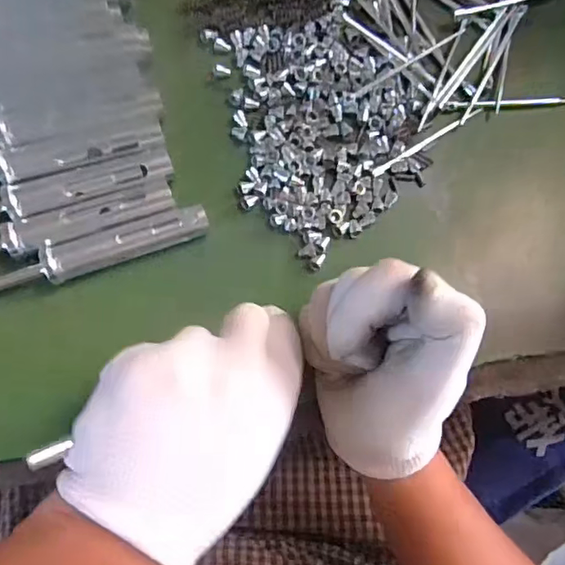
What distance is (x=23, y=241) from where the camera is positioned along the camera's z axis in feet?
0.934

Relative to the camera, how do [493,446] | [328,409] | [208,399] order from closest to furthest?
[208,399] → [328,409] → [493,446]

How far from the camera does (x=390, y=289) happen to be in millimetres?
218

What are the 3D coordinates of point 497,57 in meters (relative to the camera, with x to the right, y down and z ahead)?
(0.139, -0.142, 0.343)

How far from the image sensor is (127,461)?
197mm

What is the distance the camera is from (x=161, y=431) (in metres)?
0.200

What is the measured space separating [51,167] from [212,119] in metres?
0.093

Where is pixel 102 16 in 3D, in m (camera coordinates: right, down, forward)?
(-0.095, -0.140, 0.306)

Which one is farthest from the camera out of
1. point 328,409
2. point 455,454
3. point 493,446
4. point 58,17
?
point 493,446

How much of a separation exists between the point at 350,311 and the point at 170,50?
20.5 centimetres

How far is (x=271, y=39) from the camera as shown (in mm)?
333

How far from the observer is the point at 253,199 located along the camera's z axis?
0.313 metres

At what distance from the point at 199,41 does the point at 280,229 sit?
0.403ft

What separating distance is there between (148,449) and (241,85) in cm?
22.4

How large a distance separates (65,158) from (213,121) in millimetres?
85

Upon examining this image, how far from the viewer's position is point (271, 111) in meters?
0.325

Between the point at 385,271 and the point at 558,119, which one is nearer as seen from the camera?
the point at 385,271

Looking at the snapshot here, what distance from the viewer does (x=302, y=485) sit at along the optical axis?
0.392 m

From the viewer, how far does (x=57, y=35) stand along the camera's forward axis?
11.85 inches

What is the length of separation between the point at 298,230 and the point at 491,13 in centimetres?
19.2

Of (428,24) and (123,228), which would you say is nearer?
(123,228)

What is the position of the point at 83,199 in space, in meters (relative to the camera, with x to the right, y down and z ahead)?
(-0.105, -0.043, 0.294)

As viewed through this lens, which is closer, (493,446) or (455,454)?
(455,454)
